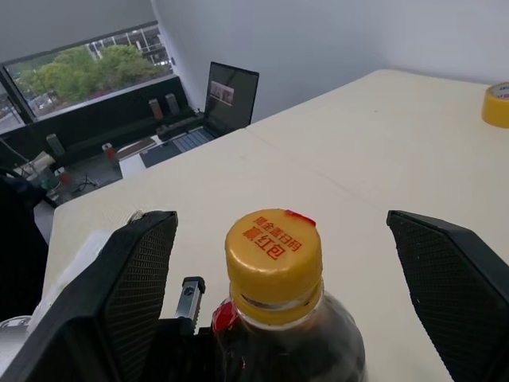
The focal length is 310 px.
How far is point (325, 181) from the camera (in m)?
0.435
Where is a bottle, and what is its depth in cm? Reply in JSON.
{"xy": [280, 328], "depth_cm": 9.4}
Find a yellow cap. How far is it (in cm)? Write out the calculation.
Location: (273, 247)
Endpoints: (269, 209), (280, 324)
Size in the image = √((280 - 269)² + (324 - 209)²) = 116 px
Actual size ≈ 3.4 cm
Distance from the camera = focal length × actual size / size in the image = 310 × 3.4 / 116 = 9.1 cm
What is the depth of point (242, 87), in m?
0.881
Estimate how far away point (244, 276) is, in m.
0.084
